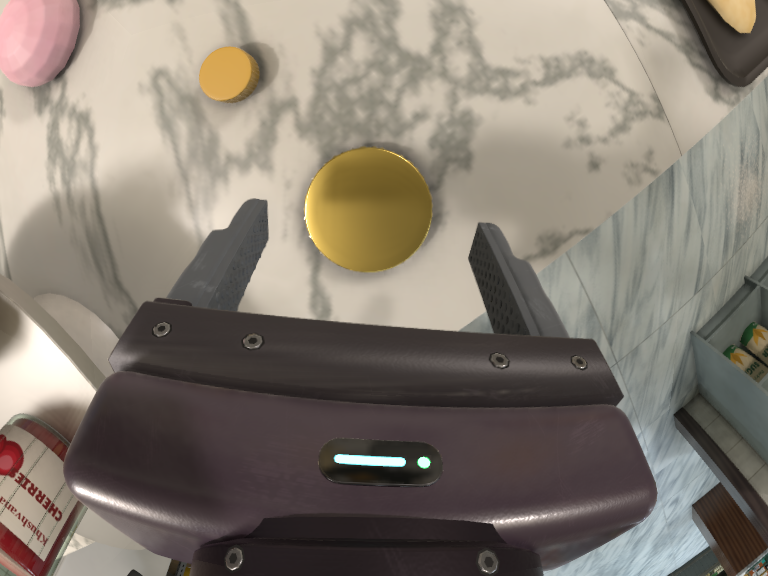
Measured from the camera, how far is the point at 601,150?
20.0 cm

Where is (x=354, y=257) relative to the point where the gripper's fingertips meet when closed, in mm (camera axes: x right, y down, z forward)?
(-11, 9, 47)

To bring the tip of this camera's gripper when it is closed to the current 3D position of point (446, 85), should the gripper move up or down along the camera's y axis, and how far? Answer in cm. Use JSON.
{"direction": "up", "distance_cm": 8.6}

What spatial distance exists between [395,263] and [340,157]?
6.6 cm

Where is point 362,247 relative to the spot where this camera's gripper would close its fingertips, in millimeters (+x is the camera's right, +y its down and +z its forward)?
(-7, 3, 45)

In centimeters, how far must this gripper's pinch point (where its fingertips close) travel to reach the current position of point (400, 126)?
7.2

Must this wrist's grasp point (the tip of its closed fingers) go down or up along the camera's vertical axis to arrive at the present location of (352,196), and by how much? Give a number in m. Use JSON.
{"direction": "up", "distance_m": 0.023}

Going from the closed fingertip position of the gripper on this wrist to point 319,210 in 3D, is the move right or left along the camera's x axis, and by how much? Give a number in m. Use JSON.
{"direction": "left", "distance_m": 0.030}

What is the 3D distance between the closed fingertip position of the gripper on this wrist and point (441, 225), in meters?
0.068

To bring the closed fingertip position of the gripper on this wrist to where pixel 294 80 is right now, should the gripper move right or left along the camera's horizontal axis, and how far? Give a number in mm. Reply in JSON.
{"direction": "left", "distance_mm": 44}

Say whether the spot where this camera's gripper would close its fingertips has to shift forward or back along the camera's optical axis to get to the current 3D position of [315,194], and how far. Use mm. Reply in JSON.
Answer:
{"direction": "forward", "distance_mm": 32}

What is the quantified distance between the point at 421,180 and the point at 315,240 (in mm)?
66

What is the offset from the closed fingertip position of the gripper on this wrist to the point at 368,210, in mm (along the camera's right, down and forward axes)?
(-3, -16, 37)

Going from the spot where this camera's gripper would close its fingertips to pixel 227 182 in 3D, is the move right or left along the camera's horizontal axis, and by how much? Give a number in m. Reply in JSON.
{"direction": "left", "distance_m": 0.086}

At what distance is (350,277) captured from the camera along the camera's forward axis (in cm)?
22.6

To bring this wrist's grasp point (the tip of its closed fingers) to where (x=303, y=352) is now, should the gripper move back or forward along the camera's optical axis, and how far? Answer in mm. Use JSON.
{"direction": "back", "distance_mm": 92}

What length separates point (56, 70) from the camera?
149mm

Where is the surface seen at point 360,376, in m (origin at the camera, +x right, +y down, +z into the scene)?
(-0.004, 0.016, 0.067)

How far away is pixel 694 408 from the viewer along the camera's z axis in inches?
56.87

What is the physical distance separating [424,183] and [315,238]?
6.7 cm
